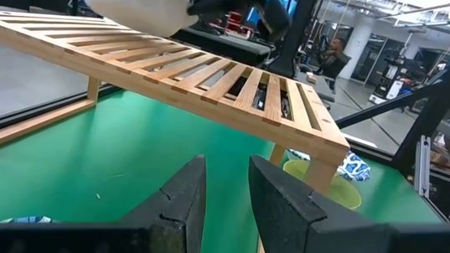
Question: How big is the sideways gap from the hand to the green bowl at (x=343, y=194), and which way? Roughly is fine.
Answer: Best guess: 21 cm to the right.

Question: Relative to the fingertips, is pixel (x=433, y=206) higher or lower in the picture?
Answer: Pixel (x=433, y=206) is lower in the picture.

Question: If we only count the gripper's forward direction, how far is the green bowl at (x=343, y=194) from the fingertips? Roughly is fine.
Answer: The green bowl at (x=343, y=194): 25 cm.

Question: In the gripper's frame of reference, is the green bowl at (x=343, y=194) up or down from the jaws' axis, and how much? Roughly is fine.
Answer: Move 19 cm down.

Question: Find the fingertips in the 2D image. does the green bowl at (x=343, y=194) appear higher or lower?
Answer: In the 2D image, the green bowl at (x=343, y=194) appears lower than the fingertips.

